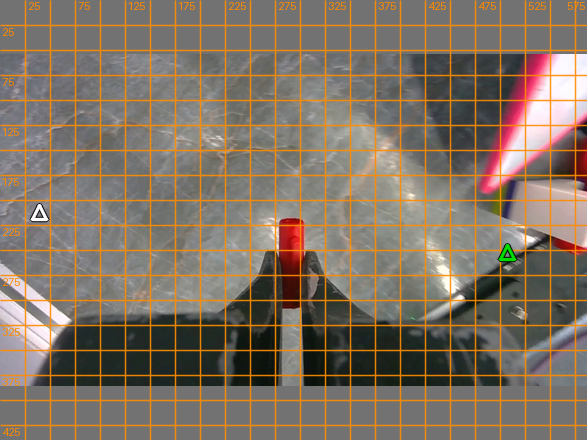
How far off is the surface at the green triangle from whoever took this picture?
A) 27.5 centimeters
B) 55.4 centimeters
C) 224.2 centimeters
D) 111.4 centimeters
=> A) 27.5 centimeters
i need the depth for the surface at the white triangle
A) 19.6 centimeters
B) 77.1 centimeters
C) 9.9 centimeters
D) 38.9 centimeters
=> A) 19.6 centimeters
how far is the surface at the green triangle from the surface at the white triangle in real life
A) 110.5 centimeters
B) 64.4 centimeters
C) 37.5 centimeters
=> C) 37.5 centimeters
